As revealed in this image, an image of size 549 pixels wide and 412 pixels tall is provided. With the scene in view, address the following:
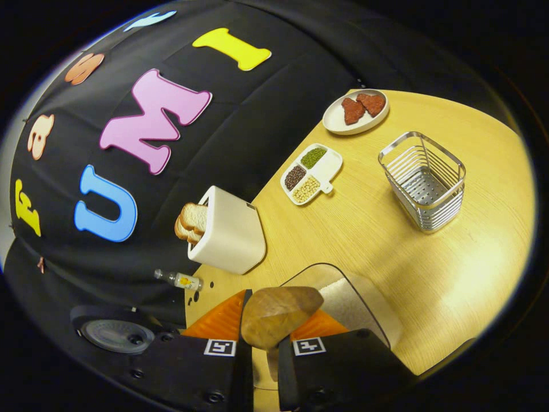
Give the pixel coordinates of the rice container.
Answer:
[352,300]

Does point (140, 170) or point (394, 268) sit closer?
point (394, 268)

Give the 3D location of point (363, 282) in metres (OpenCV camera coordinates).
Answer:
(0.135, 0.126, 0.228)

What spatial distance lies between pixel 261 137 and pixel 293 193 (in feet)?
0.96

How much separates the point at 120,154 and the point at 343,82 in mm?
959

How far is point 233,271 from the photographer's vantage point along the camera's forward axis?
428 mm

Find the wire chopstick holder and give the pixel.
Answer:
(423, 180)

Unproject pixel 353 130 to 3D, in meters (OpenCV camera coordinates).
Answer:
(0.183, -0.196, 0.360)

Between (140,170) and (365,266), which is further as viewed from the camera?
(140,170)

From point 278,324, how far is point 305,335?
0.02 m

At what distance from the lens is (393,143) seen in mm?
184

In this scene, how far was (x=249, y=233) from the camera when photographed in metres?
0.41

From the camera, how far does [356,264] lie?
0.838 ft

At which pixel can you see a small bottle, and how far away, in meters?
(178, 280), 0.518 meters

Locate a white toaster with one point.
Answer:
(229, 231)

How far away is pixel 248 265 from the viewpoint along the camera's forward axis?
41.7 cm

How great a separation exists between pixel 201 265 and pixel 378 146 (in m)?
0.77

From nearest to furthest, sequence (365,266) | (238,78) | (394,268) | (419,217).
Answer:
(419,217) < (394,268) < (365,266) < (238,78)

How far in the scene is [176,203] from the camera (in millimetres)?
578

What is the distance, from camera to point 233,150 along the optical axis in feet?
1.92

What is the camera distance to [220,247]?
35.2 cm
